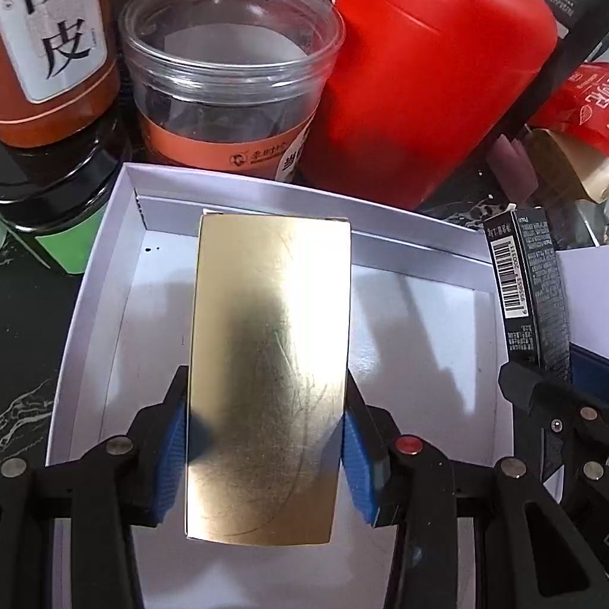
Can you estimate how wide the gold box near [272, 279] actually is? 4.1 cm
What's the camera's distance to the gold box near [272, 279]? 9.6 cm
